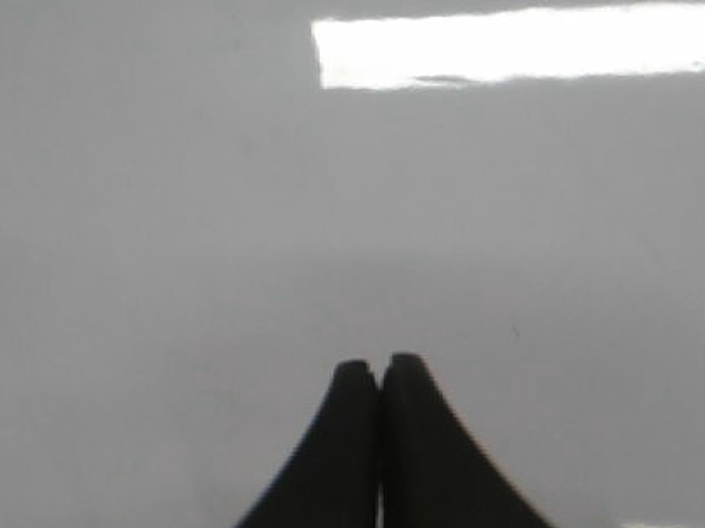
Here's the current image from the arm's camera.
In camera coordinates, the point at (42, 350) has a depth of 208 millimeters.
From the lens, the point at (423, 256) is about 195 millimeters away.
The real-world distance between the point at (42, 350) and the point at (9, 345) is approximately 9 millimeters.
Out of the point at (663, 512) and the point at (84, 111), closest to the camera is the point at (663, 512).
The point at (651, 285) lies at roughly 185 millimeters from the camera.
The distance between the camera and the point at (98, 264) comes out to 209 millimeters.
